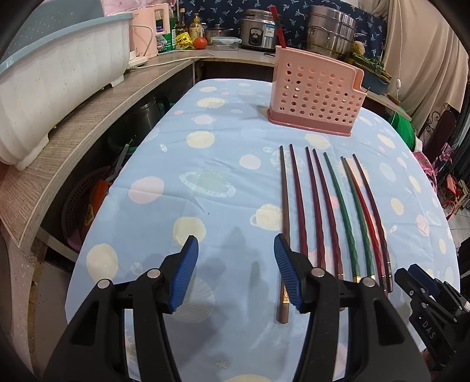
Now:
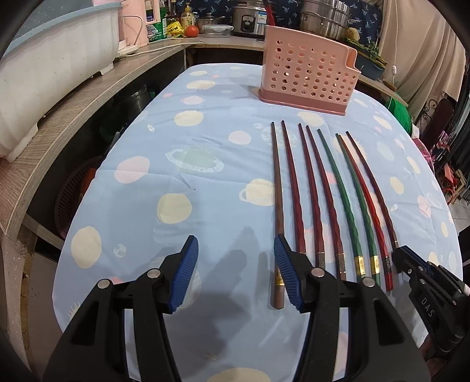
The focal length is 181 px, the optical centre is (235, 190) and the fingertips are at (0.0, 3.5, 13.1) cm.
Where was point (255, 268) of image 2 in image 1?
[261, 287]
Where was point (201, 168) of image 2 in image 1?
[215, 192]
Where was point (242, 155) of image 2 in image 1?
[252, 180]
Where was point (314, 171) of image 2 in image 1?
[319, 195]
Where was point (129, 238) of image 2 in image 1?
[145, 257]
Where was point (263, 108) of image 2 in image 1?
[272, 130]
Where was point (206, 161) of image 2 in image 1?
[219, 185]
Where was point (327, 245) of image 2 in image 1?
[329, 267]
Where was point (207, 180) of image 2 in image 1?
[220, 205]
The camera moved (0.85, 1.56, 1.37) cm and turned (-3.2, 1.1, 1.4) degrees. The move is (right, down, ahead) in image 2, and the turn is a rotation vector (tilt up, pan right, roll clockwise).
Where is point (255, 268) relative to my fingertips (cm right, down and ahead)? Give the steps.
Same point in image 1: (261, 287)
Lens distortion: too large to triangulate
Depth ≈ 13.8 cm
Right of the camera ≈ 1.6 cm
Down from the camera ≈ 6.4 cm
Offset = (right, down, depth) - fingertips = (1.6, 6.4, 13.8) - (0.0, 3.5, 13.1) = (1.6, 2.9, 0.7) cm
If I closed now, would that point be between the fingertips? no
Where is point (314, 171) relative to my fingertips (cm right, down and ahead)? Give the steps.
Same point in image 1: (319, 195)
Lens distortion: too large to triangulate
Depth ≈ 20.3 cm
Right of the camera ≈ 9.6 cm
Down from the camera ≈ -2.4 cm
Offset = (right, down, depth) - fingertips = (9.6, -2.4, 20.3) - (0.0, 3.5, 13.1) = (9.6, -5.9, 7.2) cm
If I closed now, would that point be between the fingertips? no
